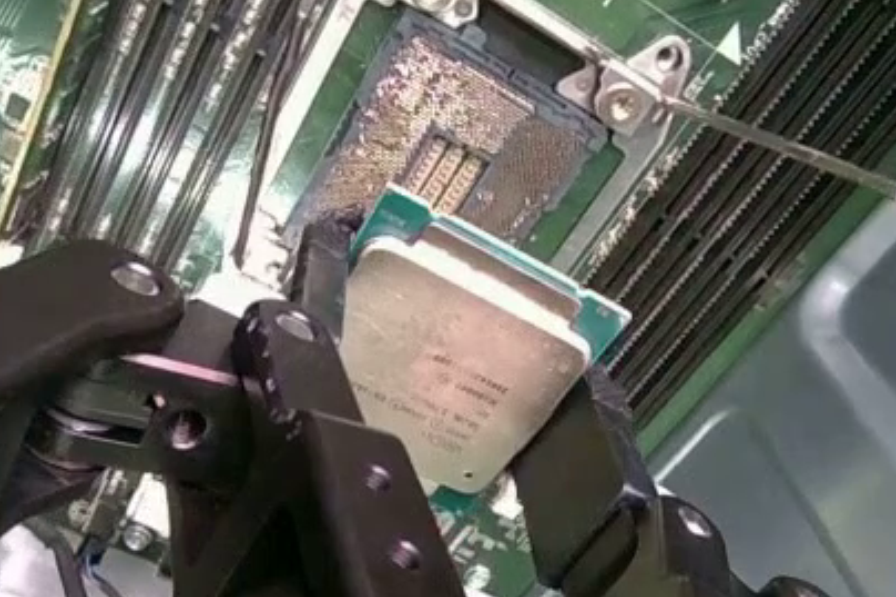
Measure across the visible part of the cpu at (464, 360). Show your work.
Actual size ≈ 4.2 cm
Edge pixels: (346, 294), (553, 411)
Size in pixels = √((553 - 346)² + (411 - 294)²) = 238 px
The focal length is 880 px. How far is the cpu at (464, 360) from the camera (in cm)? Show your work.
Distance from the camera = focal length × actual size / size in pixels = 880 × 4.2 / 238 = 15.5 cm
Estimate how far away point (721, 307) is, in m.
0.213
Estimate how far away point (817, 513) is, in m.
0.183
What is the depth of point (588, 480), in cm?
13.8
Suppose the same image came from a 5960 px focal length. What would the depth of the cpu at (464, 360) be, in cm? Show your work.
Distance from the camera = focal length × actual size / size in pixels = 5960 × 4.2 / 238 = 105.2 cm
